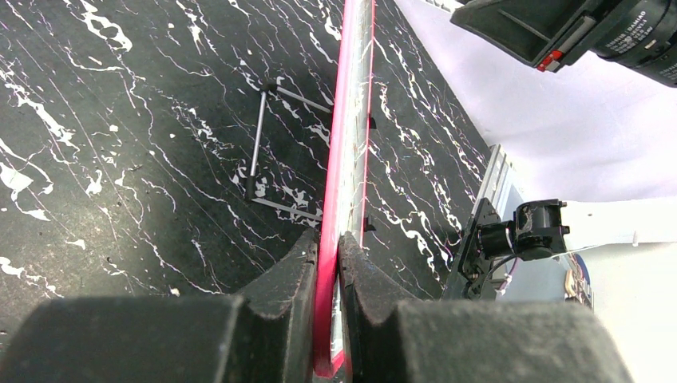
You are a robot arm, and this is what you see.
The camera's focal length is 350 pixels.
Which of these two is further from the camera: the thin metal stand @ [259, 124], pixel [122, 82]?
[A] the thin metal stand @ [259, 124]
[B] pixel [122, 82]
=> [A] the thin metal stand @ [259, 124]
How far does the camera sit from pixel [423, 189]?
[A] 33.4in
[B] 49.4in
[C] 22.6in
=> [C] 22.6in
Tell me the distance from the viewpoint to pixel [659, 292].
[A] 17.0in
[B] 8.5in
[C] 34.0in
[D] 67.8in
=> [C] 34.0in
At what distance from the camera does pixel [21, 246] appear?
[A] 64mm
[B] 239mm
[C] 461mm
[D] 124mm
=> [B] 239mm
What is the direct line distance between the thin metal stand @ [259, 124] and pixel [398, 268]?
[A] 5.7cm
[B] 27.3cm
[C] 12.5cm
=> [B] 27.3cm
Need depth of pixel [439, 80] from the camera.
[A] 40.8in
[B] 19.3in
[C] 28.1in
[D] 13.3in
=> [C] 28.1in
